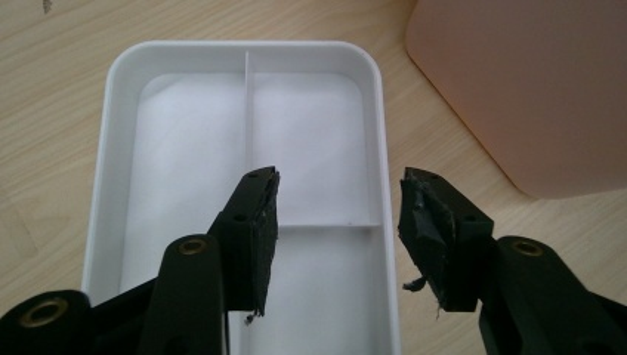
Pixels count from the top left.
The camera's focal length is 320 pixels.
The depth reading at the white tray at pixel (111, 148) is 184mm.
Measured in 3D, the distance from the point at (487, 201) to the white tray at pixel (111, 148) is 230mm.
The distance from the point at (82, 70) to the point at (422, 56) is 228mm.
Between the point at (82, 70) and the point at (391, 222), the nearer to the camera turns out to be the point at (391, 222).
